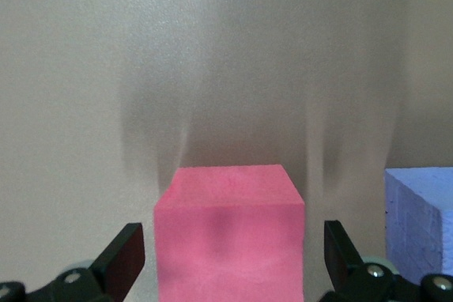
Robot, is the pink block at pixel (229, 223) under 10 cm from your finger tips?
Yep

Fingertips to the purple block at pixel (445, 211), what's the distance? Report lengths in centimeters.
9.9

